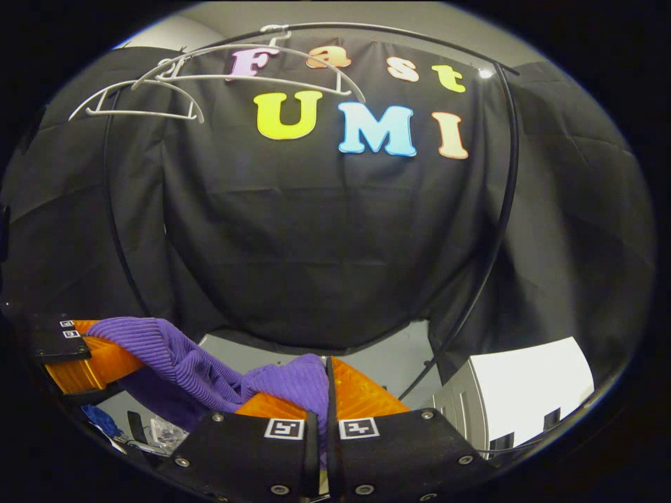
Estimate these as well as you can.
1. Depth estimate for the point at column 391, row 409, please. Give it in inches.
2.9 inches
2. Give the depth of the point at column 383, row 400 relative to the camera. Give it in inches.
3.2 inches
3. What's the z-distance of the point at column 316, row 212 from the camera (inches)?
38.2 inches
